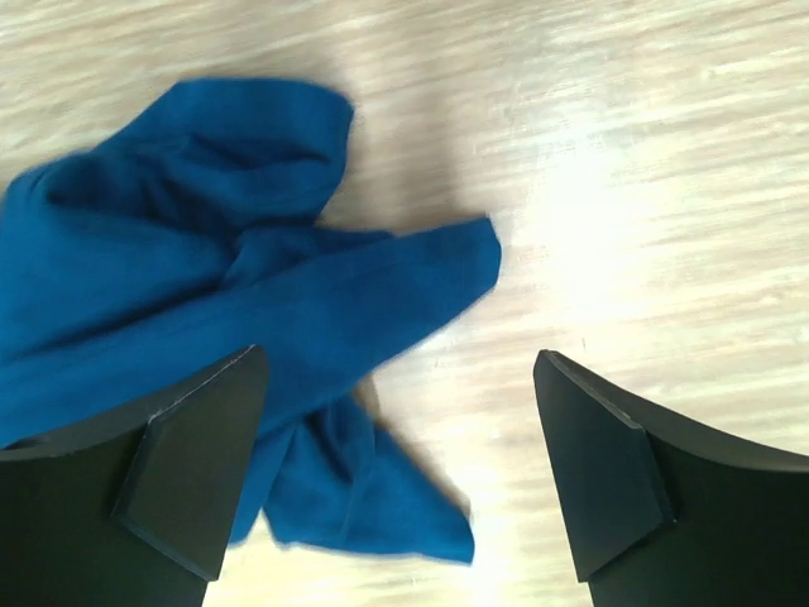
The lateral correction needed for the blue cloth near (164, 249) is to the left.
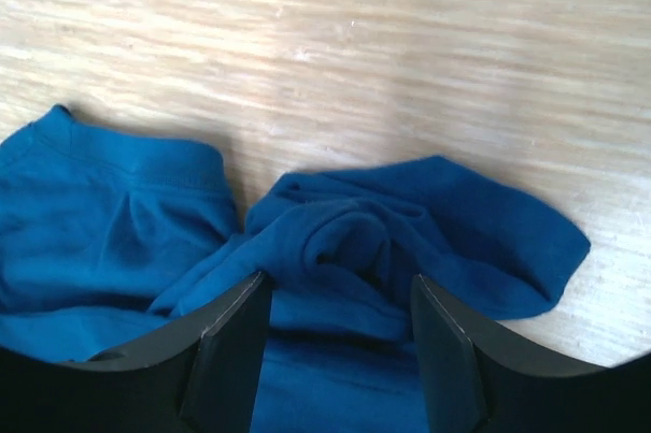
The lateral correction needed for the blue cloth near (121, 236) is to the left.
